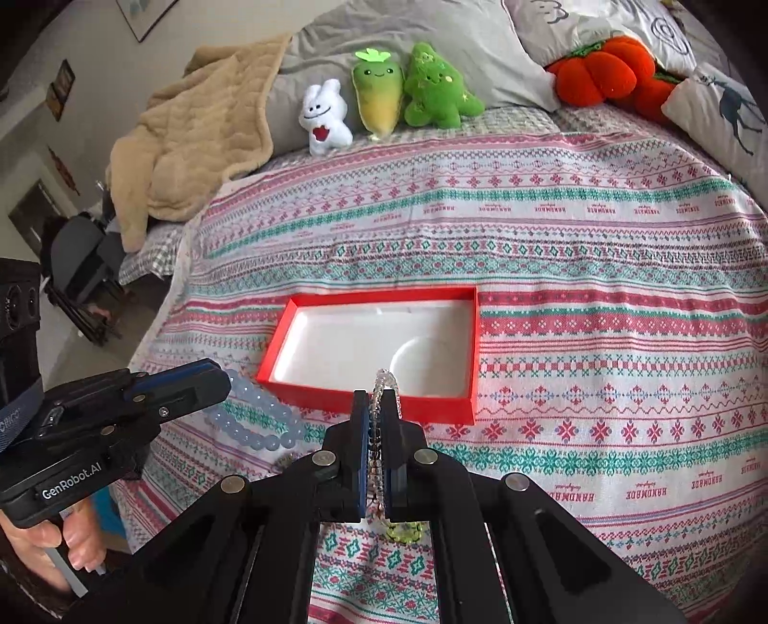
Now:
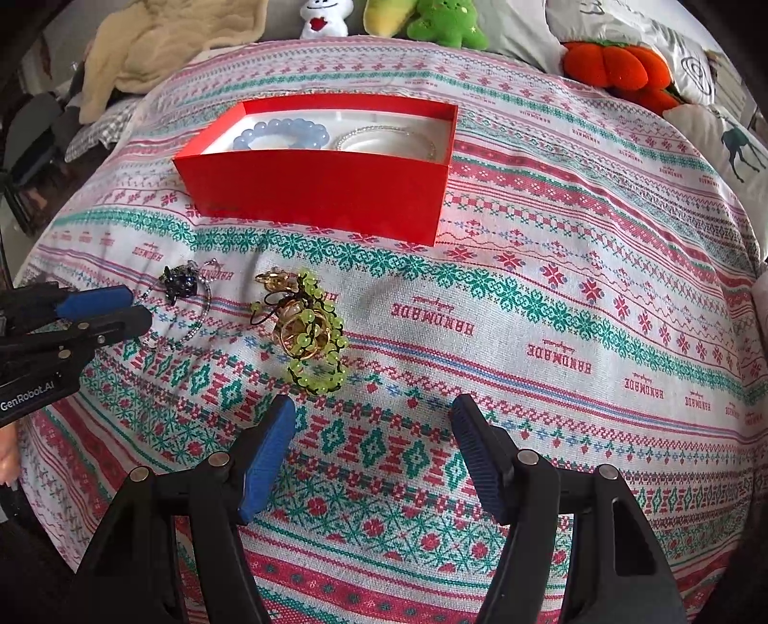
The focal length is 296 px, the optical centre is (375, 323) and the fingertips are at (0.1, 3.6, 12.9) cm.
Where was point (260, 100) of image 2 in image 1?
[306, 295]
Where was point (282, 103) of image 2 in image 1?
[327, 298]
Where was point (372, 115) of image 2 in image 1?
[407, 308]
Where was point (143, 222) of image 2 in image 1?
[243, 414]
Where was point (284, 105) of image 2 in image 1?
[329, 300]
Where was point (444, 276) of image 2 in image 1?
[480, 461]
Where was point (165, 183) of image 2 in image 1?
[248, 374]
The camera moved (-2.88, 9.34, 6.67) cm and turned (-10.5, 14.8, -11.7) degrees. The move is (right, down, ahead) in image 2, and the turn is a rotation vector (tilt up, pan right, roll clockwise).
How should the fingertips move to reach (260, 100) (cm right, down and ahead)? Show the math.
Same point in image 1: (306, 295)
Lens distortion: too large to triangulate
Depth ≈ 18.2 cm
Right of the camera ≈ -9.8 cm
Down from the camera ≈ -18.9 cm
Offset = (right, down, depth) - fingertips = (-9.8, -18.9, 18.2) - (0.1, 3.6, 12.9) = (-9.9, -22.5, 5.3) cm
Is that point where the fingertips would close? no
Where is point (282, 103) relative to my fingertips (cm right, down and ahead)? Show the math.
Same point in image 1: (327, 298)
Lens distortion: too large to triangulate
Depth ≈ 18.4 cm
Right of the camera ≈ -7.7 cm
Down from the camera ≈ -18.1 cm
Offset = (right, down, depth) - fingertips = (-7.7, -18.1, 18.4) - (0.1, 3.6, 12.9) = (-7.8, -21.7, 5.5) cm
Is that point where the fingertips would close? no
